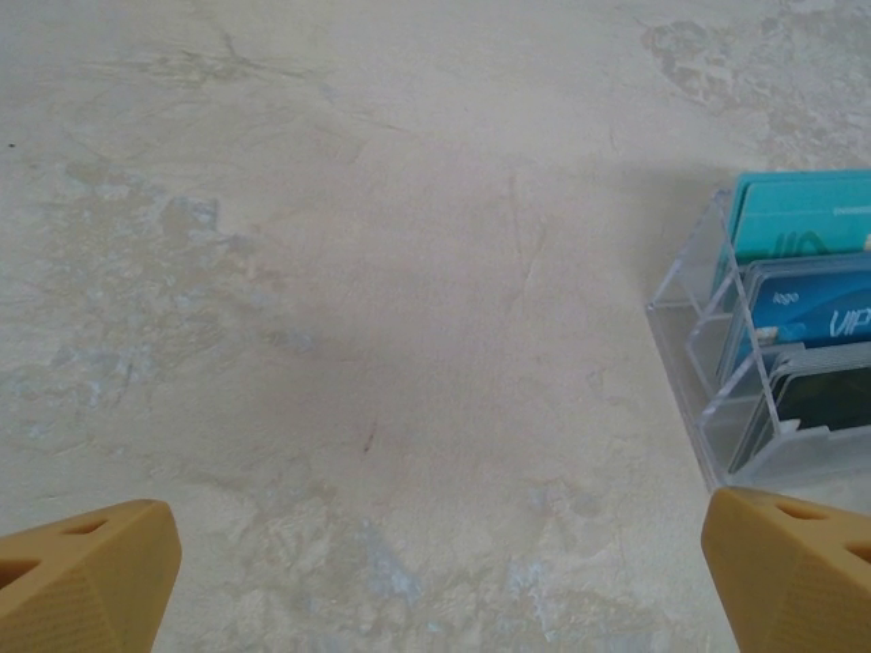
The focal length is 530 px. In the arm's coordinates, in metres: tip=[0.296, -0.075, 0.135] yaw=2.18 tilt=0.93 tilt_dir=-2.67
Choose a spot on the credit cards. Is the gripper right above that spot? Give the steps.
Credit cards: at (806, 264)
Spot straight below the gripper: (375, 553)
Gap right in the picture ≈ 0.161 m
Gap up in the picture ≈ 0.106 m
Picture right, in the arm's axes = (cos(yaw), sin(yaw)) = (cos(2.18), sin(2.18)) = (-0.572, 0.820)
Picture up, in the arm's axes = (-sin(yaw), cos(yaw)) = (-0.820, -0.572)
Move = gap right × picture right + gap up × picture up = 0.161 × (-0.572, 0.820) + 0.106 × (-0.820, -0.572) = (-0.179, 0.071) m
New position = tip + move = (0.296, -0.075) + (-0.179, 0.071) = (0.117, -0.004) m
Distance to move = √((-0.179)² + 0.071²) = 0.193 m
Lined up (within 0.02 m)? 0.193 ≥ 0.02, so no
